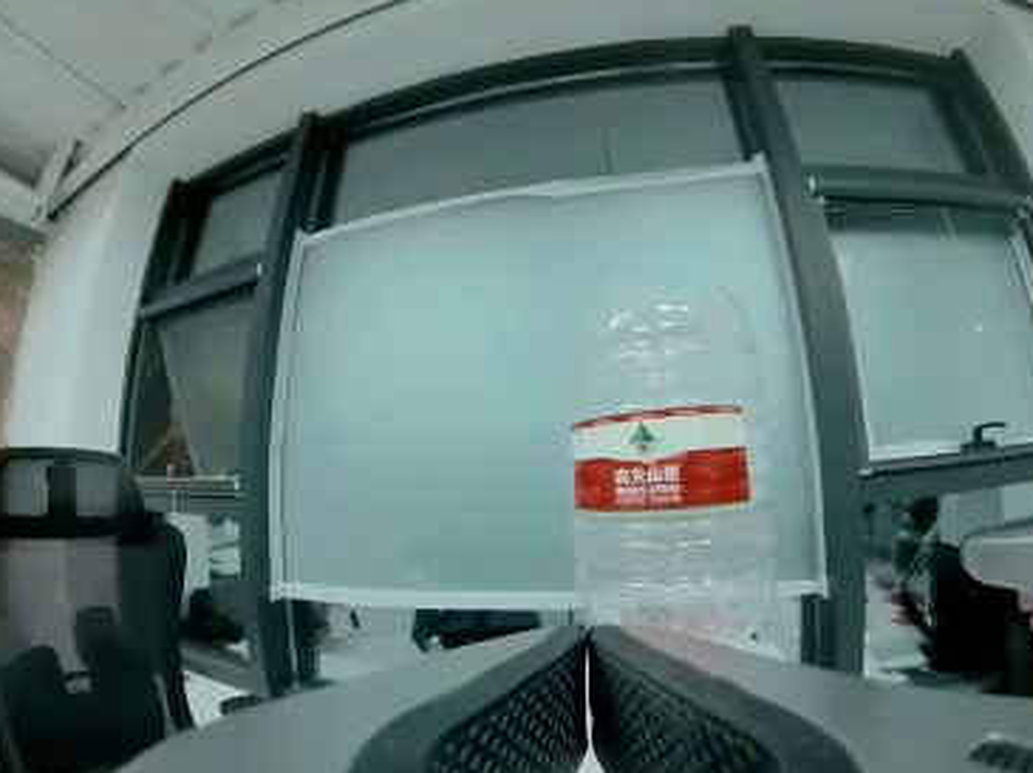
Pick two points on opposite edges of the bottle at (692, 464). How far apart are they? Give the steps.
Real size ~ 20.0 cm
Endpoints: (576, 468), (765, 462)
Size in the image = sqrt((765 - 576)**2 + (468 - 462)**2) = 189 px
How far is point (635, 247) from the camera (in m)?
1.135
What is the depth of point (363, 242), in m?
1.287
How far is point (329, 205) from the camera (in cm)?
141.1
